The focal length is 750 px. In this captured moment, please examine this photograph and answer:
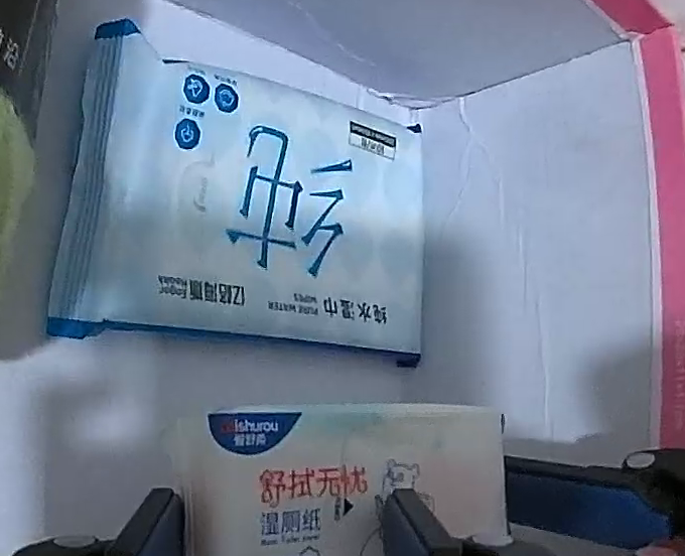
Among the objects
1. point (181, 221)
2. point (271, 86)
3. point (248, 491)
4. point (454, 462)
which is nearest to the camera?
point (248, 491)

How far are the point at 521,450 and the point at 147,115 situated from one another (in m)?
0.146

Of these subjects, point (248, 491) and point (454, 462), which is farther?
point (454, 462)

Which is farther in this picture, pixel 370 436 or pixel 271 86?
pixel 271 86

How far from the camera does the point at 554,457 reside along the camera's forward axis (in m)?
0.212

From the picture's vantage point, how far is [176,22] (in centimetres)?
21.2

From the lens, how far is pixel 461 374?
9.60 inches

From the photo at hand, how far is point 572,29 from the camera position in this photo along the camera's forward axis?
0.215 meters

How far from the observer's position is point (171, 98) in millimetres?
191

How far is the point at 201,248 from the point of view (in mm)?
195

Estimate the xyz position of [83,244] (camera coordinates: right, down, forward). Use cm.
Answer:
(-6.4, -0.9, 17.8)

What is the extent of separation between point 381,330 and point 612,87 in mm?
108

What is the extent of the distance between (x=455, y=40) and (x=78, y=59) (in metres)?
0.115

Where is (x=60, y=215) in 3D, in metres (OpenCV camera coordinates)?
(-0.072, -0.017, 0.183)

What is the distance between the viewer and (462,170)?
10.21 inches

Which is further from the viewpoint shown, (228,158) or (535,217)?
(535,217)

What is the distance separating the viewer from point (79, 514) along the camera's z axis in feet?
0.583

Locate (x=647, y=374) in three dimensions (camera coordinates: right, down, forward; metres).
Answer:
(0.085, 0.025, 0.196)

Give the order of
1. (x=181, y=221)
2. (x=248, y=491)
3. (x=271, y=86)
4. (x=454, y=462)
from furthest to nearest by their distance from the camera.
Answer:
1. (x=271, y=86)
2. (x=181, y=221)
3. (x=454, y=462)
4. (x=248, y=491)

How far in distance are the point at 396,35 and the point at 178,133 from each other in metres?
0.079

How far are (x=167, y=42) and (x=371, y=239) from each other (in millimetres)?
88

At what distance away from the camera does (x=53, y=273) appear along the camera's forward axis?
0.593ft

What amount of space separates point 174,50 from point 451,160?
4.17 inches
